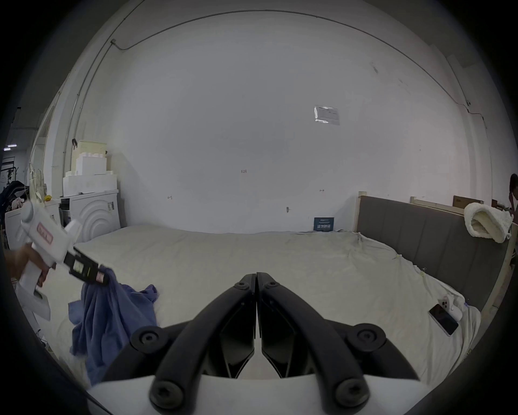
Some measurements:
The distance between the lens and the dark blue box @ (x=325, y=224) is 118.1 centimetres.
